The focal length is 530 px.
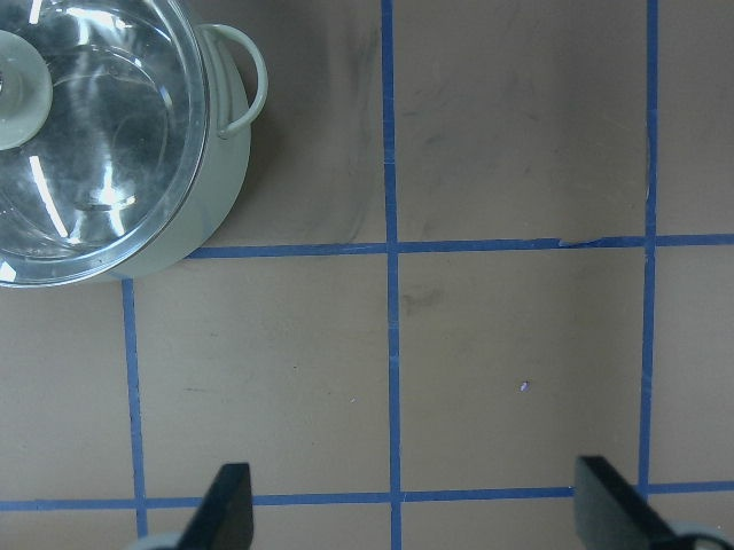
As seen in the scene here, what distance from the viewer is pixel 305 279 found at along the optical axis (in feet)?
1.589

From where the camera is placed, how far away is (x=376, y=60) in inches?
18.36

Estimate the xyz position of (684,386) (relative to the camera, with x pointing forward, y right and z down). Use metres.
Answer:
(0.496, 0.291, 0.108)

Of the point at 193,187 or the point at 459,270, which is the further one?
the point at 459,270

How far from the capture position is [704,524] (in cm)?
50.9

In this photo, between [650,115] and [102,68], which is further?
[650,115]

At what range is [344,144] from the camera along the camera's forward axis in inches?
18.63

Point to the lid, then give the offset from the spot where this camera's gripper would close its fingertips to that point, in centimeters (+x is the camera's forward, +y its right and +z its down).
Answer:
(104, 138), offset (24.4, -21.6, -16.2)

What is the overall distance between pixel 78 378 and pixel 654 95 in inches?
23.01

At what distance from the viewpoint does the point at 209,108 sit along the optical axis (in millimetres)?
345

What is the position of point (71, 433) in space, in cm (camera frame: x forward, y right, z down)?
(49.7, -28.5, 15.3)

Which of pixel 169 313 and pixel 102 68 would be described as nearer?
pixel 102 68

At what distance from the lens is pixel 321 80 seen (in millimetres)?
468

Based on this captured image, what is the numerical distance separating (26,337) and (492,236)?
439mm

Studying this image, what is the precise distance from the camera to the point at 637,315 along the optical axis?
0.489 meters

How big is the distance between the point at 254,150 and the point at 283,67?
7.8 cm

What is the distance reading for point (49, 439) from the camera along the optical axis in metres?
0.498

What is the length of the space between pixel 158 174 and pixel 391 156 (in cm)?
19.5
